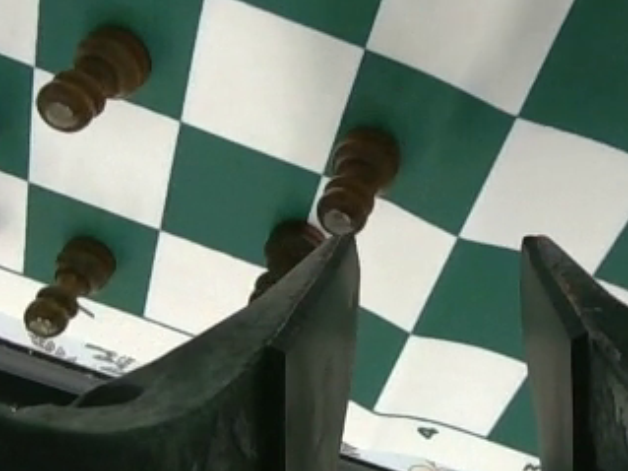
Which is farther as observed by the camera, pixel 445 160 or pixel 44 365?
pixel 44 365

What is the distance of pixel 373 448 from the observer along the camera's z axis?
0.256 m

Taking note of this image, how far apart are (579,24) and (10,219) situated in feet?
0.541

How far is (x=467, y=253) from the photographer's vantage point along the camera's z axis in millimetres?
196

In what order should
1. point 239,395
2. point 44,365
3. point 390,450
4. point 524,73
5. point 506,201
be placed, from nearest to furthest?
point 239,395
point 524,73
point 506,201
point 390,450
point 44,365

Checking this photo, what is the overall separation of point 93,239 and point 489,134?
11.7 cm

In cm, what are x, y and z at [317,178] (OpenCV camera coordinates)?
(0.1, -1.5, 19.5)

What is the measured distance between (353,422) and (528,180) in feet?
0.348

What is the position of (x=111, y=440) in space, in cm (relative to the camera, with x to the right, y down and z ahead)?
(-1.2, 1.2, 5.0)

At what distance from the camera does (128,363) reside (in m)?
0.261

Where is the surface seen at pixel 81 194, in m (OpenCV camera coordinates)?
(-0.061, -0.012, 0.219)

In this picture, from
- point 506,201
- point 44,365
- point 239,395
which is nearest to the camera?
point 239,395

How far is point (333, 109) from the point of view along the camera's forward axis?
7.14 inches

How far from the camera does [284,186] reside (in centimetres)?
20.0

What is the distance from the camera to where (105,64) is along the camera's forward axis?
17.7 centimetres

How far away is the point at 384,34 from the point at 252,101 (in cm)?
3.8

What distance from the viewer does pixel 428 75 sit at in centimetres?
16.9

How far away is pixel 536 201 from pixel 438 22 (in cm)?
5.1

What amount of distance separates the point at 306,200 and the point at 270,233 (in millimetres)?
15

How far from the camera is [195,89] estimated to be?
188 millimetres

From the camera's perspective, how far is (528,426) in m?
0.234

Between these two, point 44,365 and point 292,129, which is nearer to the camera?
point 292,129

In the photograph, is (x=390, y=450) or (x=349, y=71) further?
(x=390, y=450)
